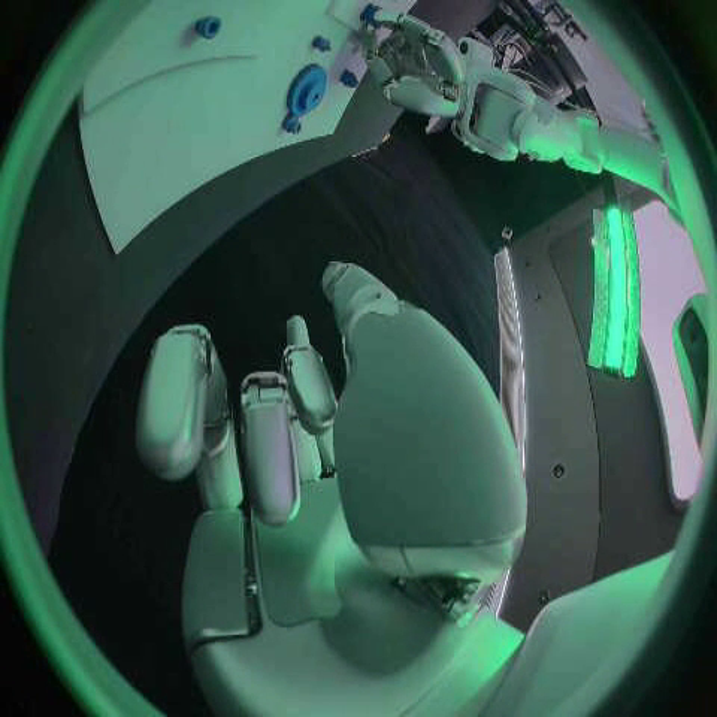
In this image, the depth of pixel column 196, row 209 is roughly 17.2 cm.
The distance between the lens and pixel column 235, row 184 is 20.5 cm.
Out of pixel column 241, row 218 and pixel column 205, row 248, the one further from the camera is pixel column 241, row 218.
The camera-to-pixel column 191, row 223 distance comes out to 18.0 cm.
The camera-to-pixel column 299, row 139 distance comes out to 24.3 cm.
